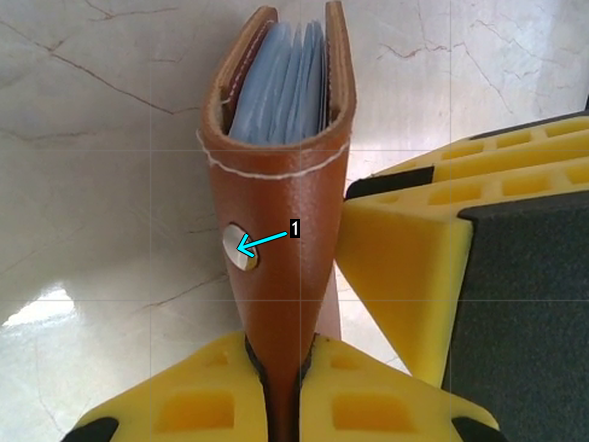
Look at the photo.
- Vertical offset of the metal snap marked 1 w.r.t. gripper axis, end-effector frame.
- Up: 4 centimetres.
